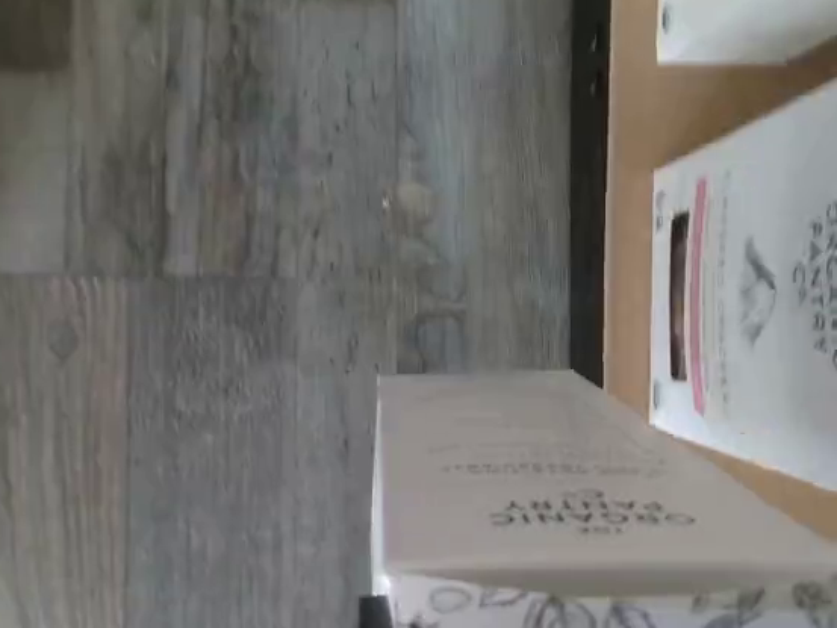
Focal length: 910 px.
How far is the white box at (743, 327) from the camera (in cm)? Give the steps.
Physical span ≈ 11.8 cm
Edges: (743, 127), (743, 459)
Apparent span = 459 - 127 = 332 px
Distance from the camera = focal length × physical span / apparent span = 910 × 11.8 / 332 = 32.3 cm
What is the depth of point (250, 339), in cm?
48.6
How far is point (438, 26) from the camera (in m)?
0.499
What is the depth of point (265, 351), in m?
0.486
